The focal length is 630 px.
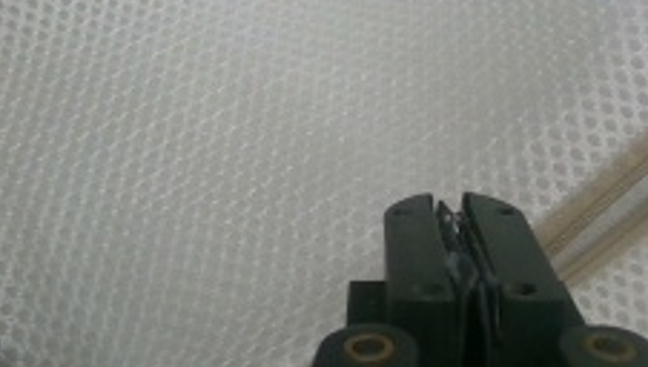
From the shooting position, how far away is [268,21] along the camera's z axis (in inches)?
6.59

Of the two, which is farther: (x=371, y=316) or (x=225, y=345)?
(x=225, y=345)

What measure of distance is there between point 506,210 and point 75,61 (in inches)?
4.83

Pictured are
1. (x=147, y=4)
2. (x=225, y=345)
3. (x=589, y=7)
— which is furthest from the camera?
(x=147, y=4)

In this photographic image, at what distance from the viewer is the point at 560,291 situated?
0.073 metres

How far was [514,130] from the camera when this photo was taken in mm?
141

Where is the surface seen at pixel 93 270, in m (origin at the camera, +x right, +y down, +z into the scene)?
(-0.051, 0.020, 0.144)

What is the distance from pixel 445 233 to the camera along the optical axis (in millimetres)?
95

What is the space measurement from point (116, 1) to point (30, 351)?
92 millimetres

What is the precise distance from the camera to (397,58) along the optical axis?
0.513ft

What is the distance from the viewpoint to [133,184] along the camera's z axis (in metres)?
0.152

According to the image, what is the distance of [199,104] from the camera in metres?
0.159

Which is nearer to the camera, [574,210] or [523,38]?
[574,210]

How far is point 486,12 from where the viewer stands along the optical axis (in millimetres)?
158

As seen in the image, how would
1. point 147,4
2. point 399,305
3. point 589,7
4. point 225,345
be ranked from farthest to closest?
point 147,4 → point 589,7 → point 225,345 → point 399,305

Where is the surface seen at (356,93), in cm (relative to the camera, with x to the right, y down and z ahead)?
(0.8, -2.2, 15.4)

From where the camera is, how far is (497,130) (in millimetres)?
142

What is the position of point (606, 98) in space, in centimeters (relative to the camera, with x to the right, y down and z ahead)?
(6.5, -2.0, 13.9)

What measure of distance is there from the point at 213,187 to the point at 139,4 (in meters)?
0.060

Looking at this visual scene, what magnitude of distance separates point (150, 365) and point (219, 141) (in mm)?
53

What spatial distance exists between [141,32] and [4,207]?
0.055 m

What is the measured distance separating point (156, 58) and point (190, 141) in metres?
0.027

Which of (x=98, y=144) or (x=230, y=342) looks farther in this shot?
(x=98, y=144)
